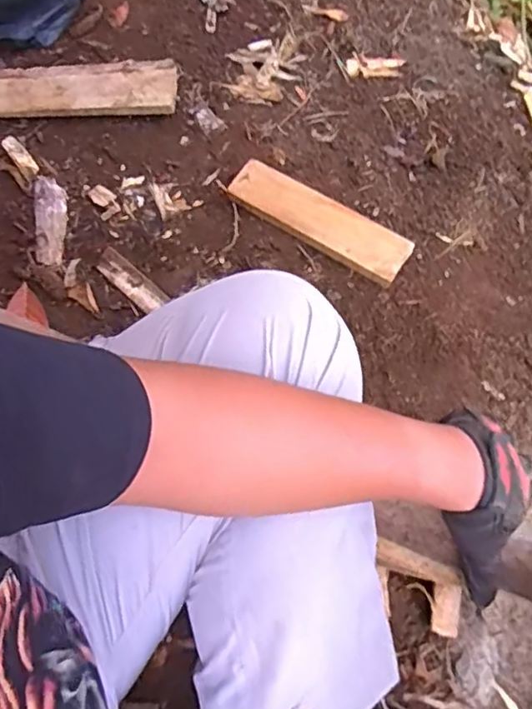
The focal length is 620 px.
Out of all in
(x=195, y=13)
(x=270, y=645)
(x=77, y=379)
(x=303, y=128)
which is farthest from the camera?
(x=195, y=13)

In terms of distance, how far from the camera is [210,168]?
815 millimetres

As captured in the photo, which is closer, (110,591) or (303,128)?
(110,591)

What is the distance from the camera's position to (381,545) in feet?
1.960

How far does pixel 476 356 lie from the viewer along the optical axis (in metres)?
0.727

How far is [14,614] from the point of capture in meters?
0.343

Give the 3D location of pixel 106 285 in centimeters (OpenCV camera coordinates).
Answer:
(-20.2, -9.3, 77.1)

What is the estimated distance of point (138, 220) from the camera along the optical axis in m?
0.800

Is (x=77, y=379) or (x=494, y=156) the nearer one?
(x=77, y=379)

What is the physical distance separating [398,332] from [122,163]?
1.455 feet

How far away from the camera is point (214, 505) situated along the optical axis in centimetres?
43.8

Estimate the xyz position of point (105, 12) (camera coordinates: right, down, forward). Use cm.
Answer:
(-25.8, -55.1, 91.2)

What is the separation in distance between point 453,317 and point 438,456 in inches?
13.15

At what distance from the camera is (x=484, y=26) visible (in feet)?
3.694

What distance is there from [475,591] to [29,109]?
0.804 metres

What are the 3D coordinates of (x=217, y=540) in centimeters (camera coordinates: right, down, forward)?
(-3.8, 13.8, 50.7)

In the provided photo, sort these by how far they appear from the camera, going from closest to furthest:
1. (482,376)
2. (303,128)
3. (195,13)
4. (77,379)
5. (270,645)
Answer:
(77,379)
(270,645)
(482,376)
(303,128)
(195,13)

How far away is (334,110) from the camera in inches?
34.10

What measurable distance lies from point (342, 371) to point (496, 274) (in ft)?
1.181

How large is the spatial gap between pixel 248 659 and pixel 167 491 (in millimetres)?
170

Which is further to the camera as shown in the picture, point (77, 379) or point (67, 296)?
point (67, 296)

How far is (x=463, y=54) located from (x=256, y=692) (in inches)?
40.03

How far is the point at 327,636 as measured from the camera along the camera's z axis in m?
0.531
